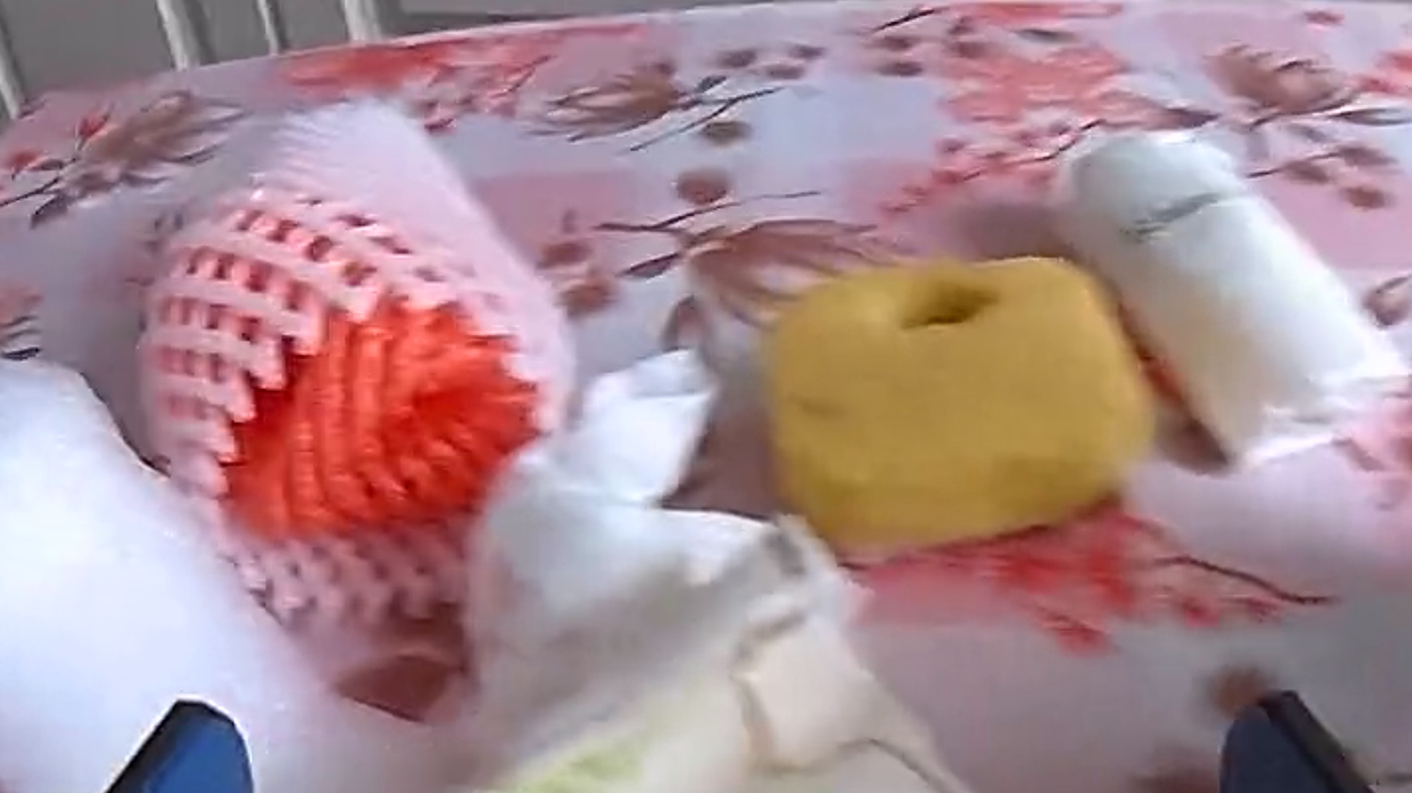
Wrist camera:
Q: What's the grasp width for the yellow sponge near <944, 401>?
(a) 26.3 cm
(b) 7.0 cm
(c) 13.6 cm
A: b
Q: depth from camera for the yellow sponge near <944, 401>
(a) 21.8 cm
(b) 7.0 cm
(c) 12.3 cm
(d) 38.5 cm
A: a
